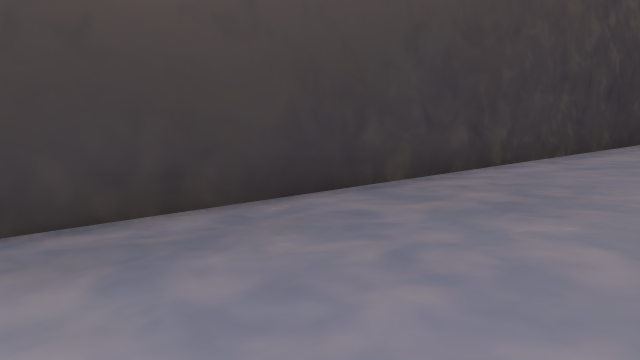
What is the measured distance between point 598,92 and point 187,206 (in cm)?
66.3

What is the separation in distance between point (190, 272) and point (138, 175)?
152 mm

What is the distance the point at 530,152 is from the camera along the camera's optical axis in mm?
618

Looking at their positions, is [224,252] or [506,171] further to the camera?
[506,171]

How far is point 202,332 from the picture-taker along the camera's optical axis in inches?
5.62

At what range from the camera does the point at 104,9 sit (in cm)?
30.7

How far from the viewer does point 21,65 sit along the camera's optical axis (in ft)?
0.929

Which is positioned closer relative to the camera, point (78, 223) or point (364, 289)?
point (364, 289)

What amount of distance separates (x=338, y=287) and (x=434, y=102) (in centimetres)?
36.7

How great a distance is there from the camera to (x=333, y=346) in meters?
0.130

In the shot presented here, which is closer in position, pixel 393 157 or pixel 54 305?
pixel 54 305

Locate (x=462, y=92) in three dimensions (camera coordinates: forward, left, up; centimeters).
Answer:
(52.7, -16.2, 10.0)

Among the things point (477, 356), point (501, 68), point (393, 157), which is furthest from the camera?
point (501, 68)

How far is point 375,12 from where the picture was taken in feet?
1.454

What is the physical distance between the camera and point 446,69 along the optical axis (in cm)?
50.8

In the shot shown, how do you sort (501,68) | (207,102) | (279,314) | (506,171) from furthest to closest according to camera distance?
(501,68)
(506,171)
(207,102)
(279,314)

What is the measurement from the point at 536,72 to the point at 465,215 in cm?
40.5

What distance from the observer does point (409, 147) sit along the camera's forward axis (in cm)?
48.4

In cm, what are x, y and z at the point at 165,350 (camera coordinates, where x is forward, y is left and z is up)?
(13.2, 4.4, -4.9)

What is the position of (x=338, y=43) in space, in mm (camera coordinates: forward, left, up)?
(421, -17, 124)

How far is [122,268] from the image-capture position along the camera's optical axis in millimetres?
212

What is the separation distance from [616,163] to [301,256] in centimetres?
49.4

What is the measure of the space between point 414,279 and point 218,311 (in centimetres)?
7.6
